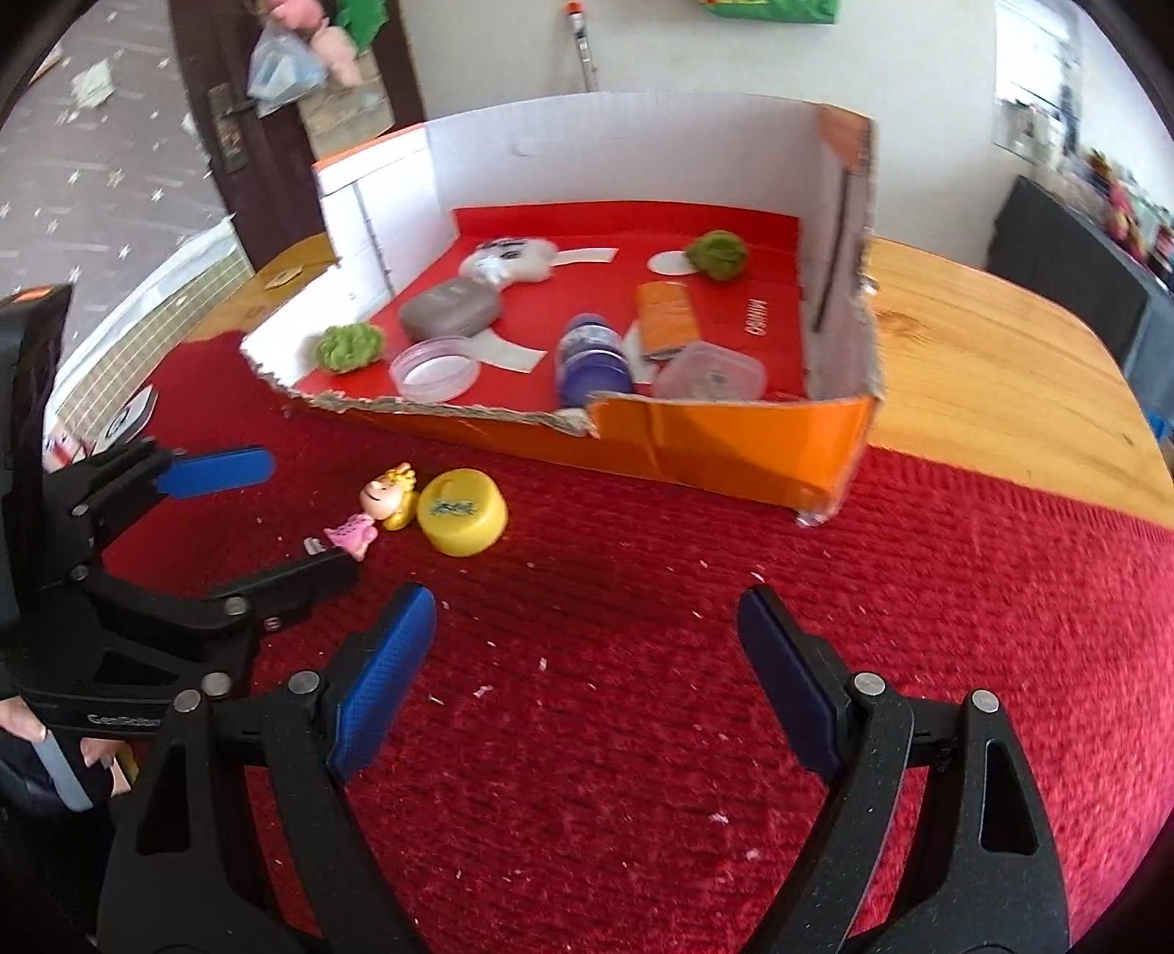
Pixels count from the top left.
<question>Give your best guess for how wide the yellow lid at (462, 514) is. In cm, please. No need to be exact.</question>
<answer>3 cm</answer>
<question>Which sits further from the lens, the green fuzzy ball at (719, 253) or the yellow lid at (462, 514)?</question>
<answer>the green fuzzy ball</answer>
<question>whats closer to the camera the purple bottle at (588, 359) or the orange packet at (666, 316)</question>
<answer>the purple bottle</answer>
